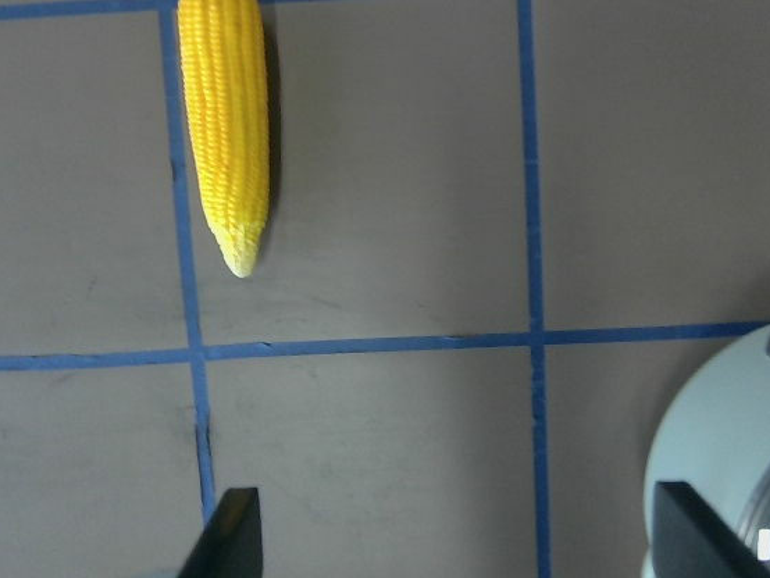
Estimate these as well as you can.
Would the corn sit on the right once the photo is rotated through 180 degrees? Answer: yes
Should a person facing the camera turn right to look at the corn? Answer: yes
